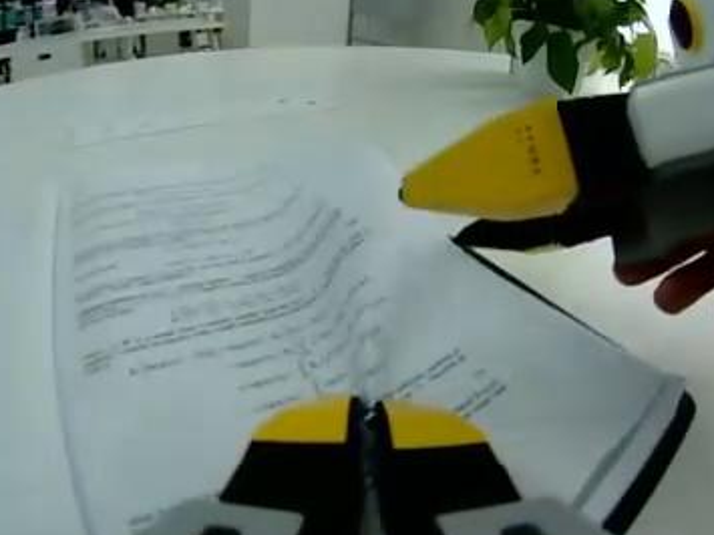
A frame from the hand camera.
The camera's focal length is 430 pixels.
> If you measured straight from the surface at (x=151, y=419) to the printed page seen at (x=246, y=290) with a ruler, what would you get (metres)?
0.070 m.
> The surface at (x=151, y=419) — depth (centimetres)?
11.4 cm.
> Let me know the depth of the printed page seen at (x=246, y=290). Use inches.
6.7 in.
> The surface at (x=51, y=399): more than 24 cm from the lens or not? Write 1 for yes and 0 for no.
0
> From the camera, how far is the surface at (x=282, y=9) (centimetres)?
234.5 cm.
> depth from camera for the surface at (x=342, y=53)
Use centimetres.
87.2 cm.
